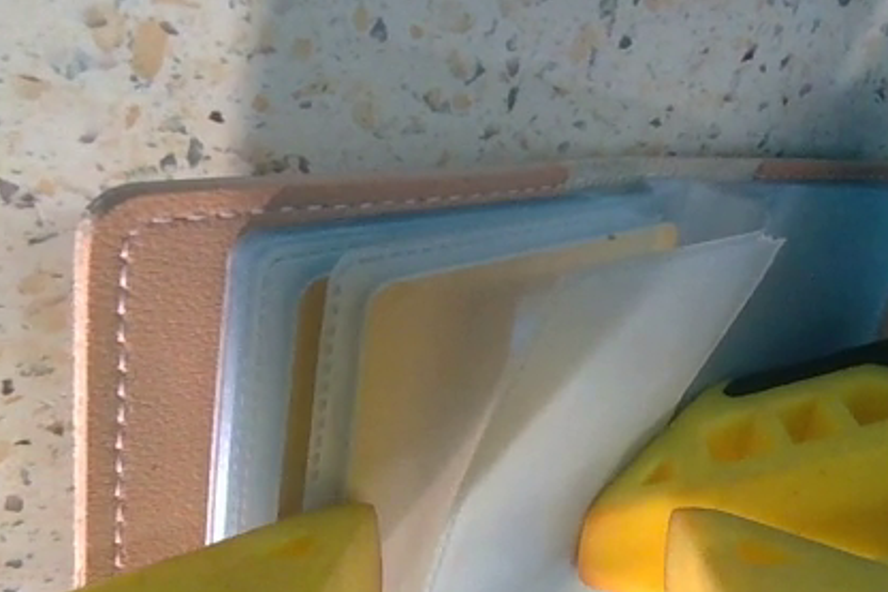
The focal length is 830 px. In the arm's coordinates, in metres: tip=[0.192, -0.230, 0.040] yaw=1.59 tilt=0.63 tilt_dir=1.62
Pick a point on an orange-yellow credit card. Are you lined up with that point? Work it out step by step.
Orange-yellow credit card: at (449, 355)
Spot straight below the gripper: (453, 480)
Error right in the picture ≈ 0.000 m
Error up in the picture ≈ 0.019 m
Picture right, in the arm's axes = (cos(yaw), sin(yaw)) = (cos(1.59), sin(1.59)) = (-0.019, 1.000)
Picture up, in the arm's axes = (-sin(yaw), cos(yaw)) = (-1.000, -0.019)
Move = error right * picture right + error up * picture up = 0.000 * (-0.019, 1.000) + 0.019 * (-1.000, -0.019) = (-0.019, 0.000) m
Target = tip + move = (0.192, -0.230) + (-0.019, 0.000) = (0.173, -0.230) m
Distance to move = sqrt((-0.019)^2 + 0.000^2) = 0.019 m
Lined up (within 0.02 m)? 0.019 < 0.02, so yes
